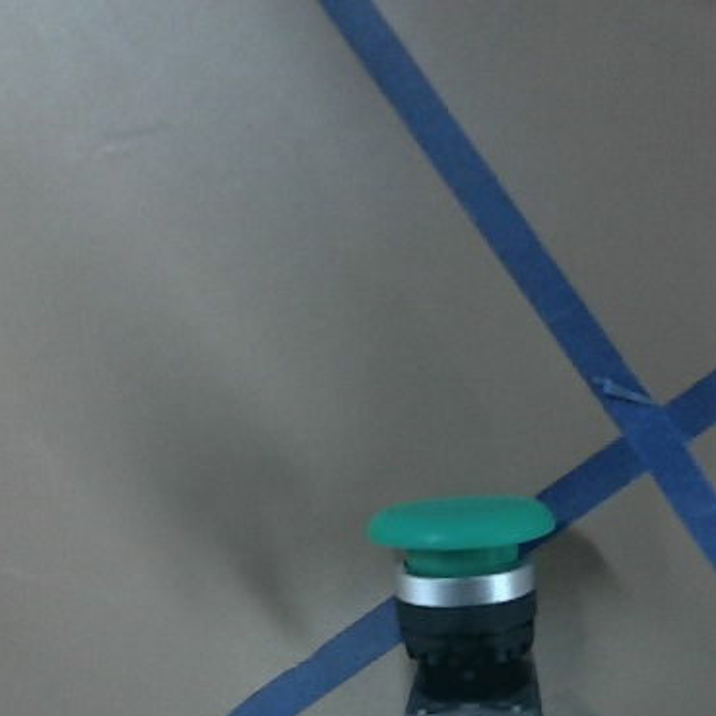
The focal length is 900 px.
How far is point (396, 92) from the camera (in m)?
0.202
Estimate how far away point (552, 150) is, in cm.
20.1
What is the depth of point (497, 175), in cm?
20.2
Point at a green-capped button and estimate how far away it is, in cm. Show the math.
Pixel: (453, 538)
Edges: (369, 537), (542, 537)
Apparent size = 542 − 369 = 173 px
Real size ≈ 3.5 cm
Distance from the camera = focal length × real size ÷ apparent size = 900 × 3.5 ÷ 173 = 18.2 cm
